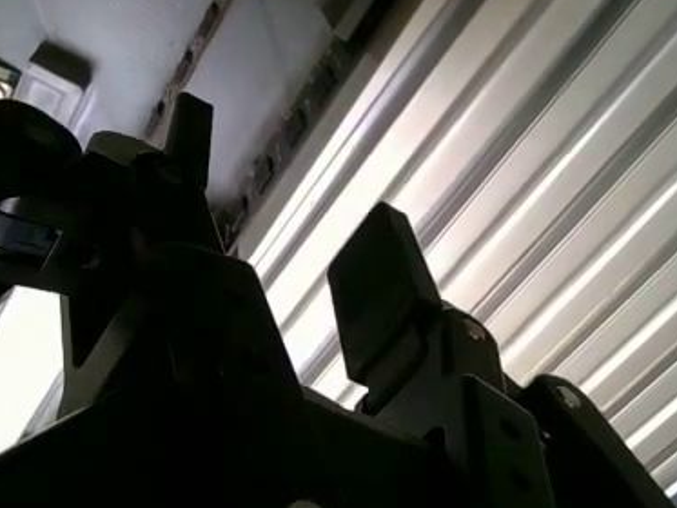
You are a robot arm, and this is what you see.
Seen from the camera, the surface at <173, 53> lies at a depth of 19.8 centimeters.
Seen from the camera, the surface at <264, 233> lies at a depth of 23.5 centimeters.
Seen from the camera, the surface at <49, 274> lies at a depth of 9.9 centimeters.
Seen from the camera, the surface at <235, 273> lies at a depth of 9.8 centimeters.
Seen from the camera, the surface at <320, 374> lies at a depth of 28.2 centimeters.
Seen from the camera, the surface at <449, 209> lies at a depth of 24.9 centimeters.
